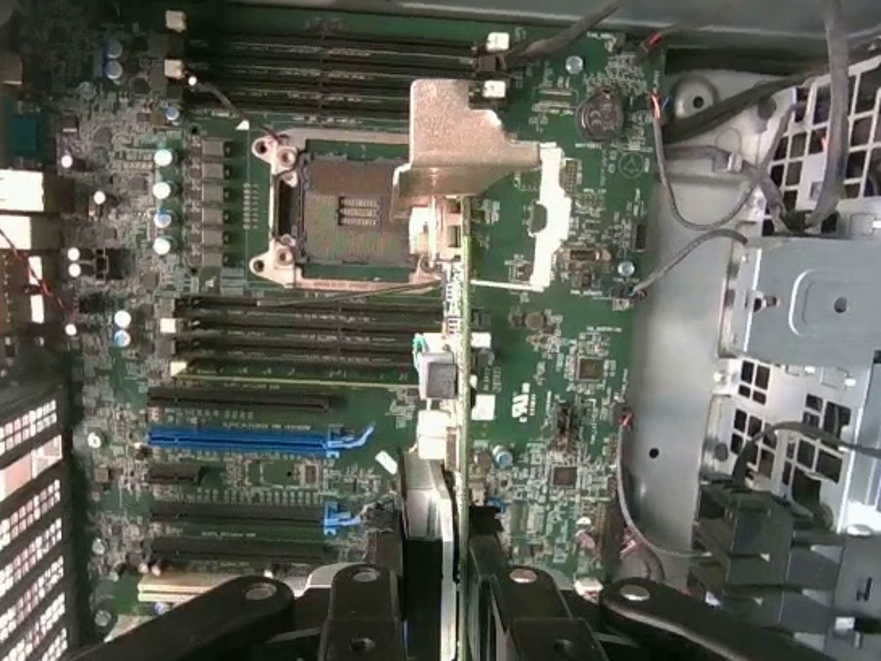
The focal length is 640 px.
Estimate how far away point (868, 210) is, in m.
0.252
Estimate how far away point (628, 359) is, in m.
0.325
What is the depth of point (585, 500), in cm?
33.8
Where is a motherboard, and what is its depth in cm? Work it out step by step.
Position in the image: (353, 256)
Edge pixels: (299, 581), (339, 14)
Size in pixels = sqrt((339 - 299)^2 + (581 - 14)^2) = 568 px
Real size: about 28.5 cm
Depth = focal length * real size / size in pixels = 640 * 28.5 / 568 = 32.1 cm
